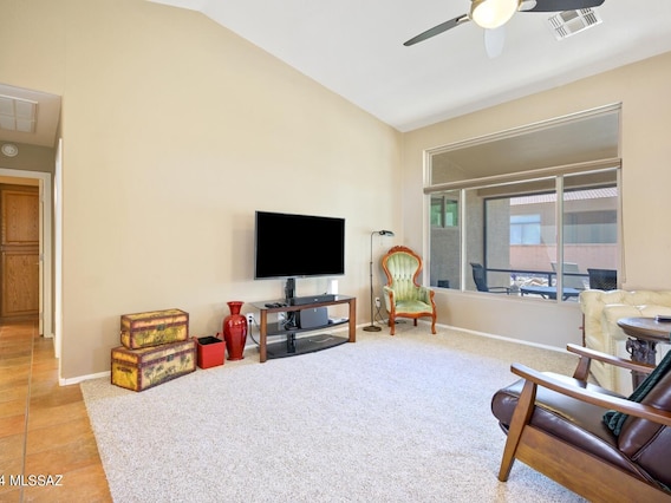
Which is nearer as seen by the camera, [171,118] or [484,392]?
[484,392]

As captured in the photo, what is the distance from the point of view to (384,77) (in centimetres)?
439

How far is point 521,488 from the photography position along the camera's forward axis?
172 cm

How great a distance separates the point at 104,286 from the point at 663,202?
547cm

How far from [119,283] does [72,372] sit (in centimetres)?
85

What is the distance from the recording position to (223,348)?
139 inches

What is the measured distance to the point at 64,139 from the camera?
3033 mm

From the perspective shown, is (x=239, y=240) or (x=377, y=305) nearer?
(x=239, y=240)

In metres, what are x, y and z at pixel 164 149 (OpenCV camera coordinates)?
(-1.74, -1.04, 3.53)

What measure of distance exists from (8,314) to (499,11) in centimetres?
742

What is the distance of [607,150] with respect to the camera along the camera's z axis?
3.82 m

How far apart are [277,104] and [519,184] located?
11.0ft

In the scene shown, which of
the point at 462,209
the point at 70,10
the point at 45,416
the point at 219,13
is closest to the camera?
the point at 45,416

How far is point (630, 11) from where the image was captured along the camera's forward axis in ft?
9.74

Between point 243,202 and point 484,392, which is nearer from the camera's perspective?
point 484,392

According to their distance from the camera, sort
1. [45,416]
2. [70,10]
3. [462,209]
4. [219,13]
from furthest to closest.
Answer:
[462,209], [219,13], [70,10], [45,416]

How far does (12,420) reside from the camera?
8.01 ft

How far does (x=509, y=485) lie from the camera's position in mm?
1743

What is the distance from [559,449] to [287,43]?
14.4 ft

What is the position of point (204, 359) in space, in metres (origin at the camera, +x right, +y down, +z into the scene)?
(-1.29, 1.07, 3.43)

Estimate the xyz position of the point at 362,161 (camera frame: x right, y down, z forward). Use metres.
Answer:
(0.41, -1.38, 5.24)

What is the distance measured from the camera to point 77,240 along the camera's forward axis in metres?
3.09

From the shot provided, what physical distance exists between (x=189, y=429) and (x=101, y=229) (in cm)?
203
